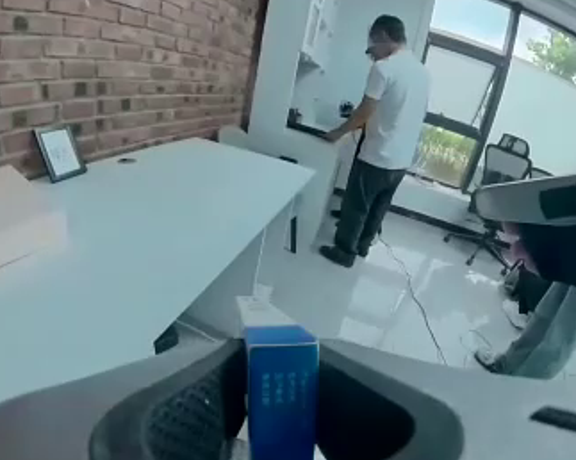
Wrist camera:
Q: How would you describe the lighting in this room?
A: The room is brightly lit, with daylight entering through the large windows and reflecting off the glossy floor.
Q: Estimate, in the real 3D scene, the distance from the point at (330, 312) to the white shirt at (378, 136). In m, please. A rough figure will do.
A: approximately 1.0 m
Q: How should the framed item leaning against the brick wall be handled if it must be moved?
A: It should be gripped gently by the edges of its frame and kept upright to avoid dropping it or marking its front.
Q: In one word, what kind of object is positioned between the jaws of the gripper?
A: Box
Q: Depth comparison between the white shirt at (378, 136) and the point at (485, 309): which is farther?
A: the point at (485, 309)
